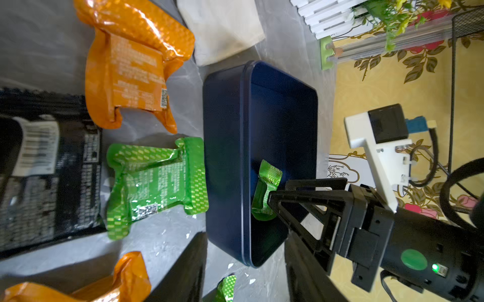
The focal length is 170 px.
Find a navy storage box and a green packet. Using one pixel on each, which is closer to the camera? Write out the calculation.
Navy storage box: pixel (259, 105), depth ≈ 24.7 cm
Green packet: pixel (158, 175), depth ≈ 13.0 cm
Comparison: 13.0 < 24.7
Answer: green packet
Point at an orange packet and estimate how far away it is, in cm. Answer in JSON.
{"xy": [142, 46], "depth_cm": 11.7}
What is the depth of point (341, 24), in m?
0.380
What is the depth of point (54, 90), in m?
0.097
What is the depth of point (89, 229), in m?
0.101
